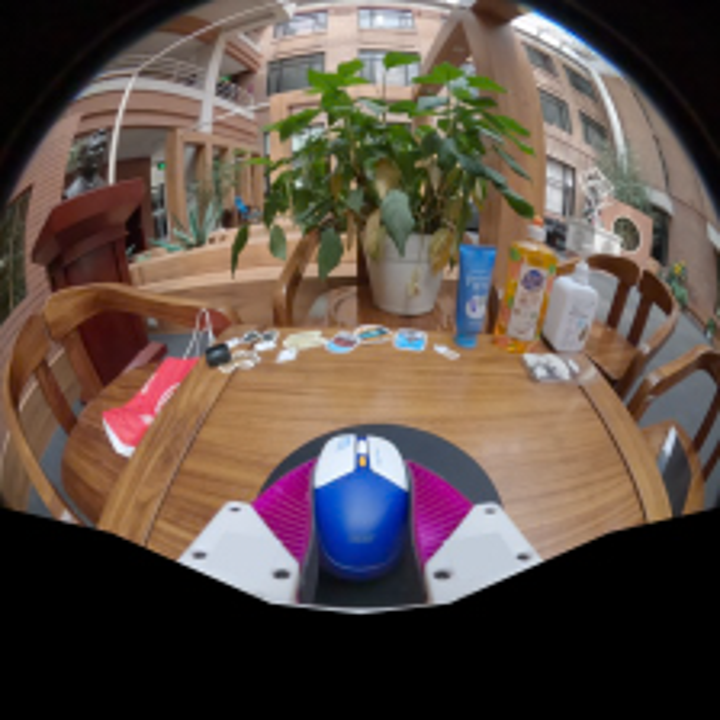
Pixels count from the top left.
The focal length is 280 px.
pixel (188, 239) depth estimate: 2.21 m
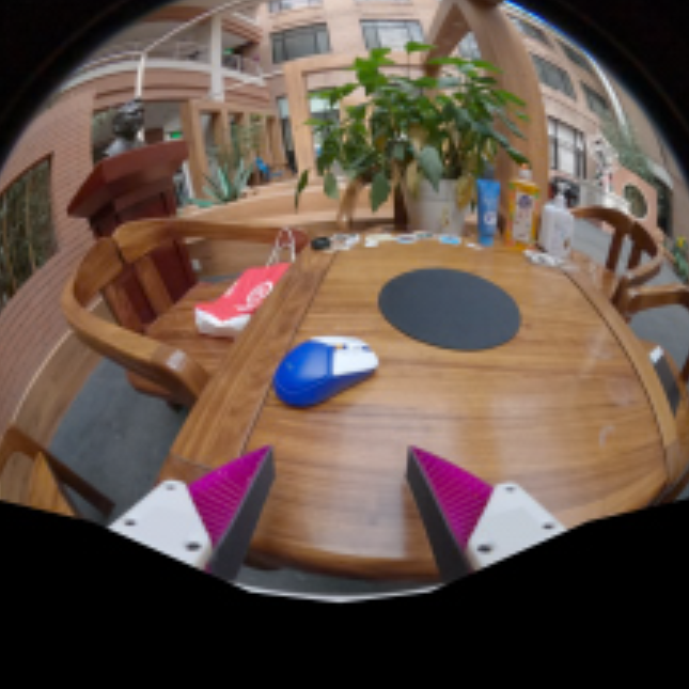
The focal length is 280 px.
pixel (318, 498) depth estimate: 0.19 m
